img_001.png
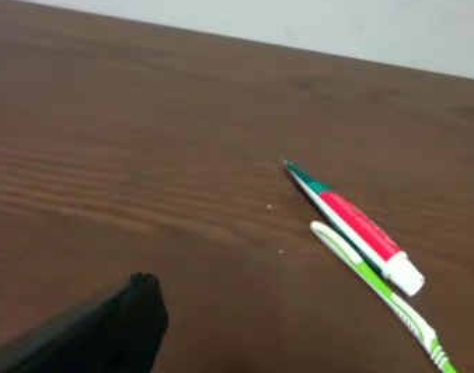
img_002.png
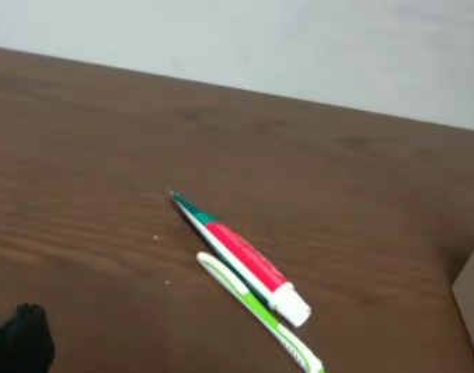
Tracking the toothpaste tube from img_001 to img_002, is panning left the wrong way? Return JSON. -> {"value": "no"}
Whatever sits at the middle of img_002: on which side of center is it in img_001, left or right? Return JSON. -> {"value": "right"}
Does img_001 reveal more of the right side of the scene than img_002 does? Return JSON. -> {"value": "no"}
